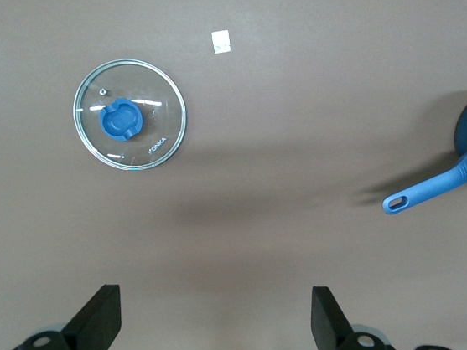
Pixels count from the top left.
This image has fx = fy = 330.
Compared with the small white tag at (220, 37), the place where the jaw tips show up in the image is lower.
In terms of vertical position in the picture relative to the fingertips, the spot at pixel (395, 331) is further down.
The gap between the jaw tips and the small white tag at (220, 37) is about 41.5 centimetres.
